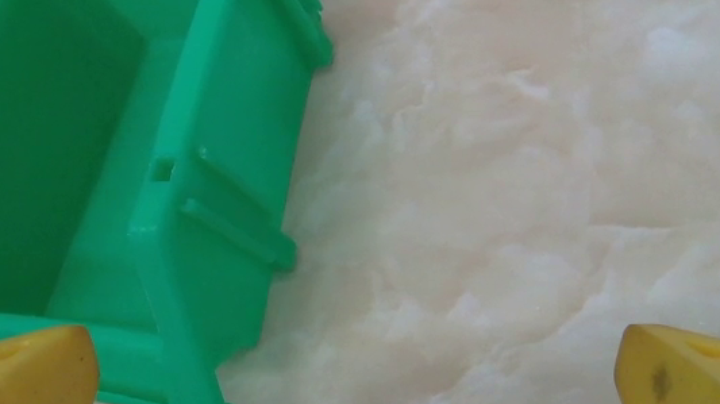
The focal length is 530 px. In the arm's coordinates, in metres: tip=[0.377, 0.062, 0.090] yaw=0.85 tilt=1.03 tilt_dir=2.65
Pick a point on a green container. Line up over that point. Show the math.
Green container: at (123, 160)
Where the gripper would land: (451, 399)
Error right in the picture ≈ -0.141 m
Error up in the picture ≈ 0.105 m
Picture right, in the arm's axes = (cos(yaw), sin(yaw)) = (cos(0.85), sin(0.85)) = (0.660, 0.751)
Picture up, in the arm's axes = (-sin(yaw), cos(yaw)) = (-0.751, 0.660)
Move = error right × picture right + error up × picture up = -0.141 × (0.660, 0.751) + 0.105 × (-0.751, 0.660) = (-0.172, -0.037) m
New position = tip + move = (0.377, 0.062) + (-0.172, -0.037) = (0.205, 0.025) m
Length of the move = √((-0.172)² + (-0.037)²) = 0.176 m
Lined up before the move (within 0.02 m)? 0.176 ≥ 0.02, so no
